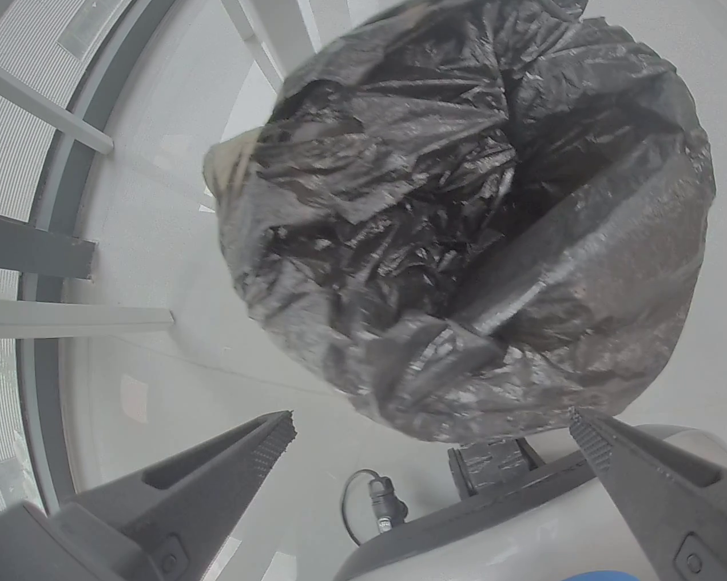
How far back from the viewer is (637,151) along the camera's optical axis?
0.094 meters

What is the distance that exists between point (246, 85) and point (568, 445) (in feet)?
2.422

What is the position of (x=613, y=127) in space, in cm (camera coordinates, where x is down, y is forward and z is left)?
(-9.4, 11.6, -14.0)

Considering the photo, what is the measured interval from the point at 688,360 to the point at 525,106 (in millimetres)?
509

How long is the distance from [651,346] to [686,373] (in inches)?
17.79

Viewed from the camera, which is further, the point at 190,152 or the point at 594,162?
the point at 190,152

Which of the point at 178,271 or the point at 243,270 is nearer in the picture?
the point at 243,270

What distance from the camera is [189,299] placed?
41.0cm

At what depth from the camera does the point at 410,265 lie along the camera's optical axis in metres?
0.166

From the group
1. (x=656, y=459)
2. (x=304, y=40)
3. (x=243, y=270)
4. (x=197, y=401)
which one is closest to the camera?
(x=656, y=459)

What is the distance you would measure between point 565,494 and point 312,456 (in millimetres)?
321

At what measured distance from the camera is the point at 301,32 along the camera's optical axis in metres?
0.145

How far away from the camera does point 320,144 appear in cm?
12.2

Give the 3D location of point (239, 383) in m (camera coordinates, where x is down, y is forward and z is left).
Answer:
(0.127, 0.394, 0.172)

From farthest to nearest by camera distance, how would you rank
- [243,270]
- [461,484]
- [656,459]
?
[461,484], [243,270], [656,459]

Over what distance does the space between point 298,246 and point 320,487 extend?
0.390m

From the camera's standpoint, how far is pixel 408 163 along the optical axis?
0.430ft

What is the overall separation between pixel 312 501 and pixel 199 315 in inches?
11.85

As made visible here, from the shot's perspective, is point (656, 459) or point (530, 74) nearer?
point (656, 459)

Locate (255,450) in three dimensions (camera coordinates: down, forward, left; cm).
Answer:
(4.7, 8.2, 3.3)

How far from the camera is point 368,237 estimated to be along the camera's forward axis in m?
0.143

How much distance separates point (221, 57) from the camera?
1.407 ft

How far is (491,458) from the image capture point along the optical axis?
0.234 metres
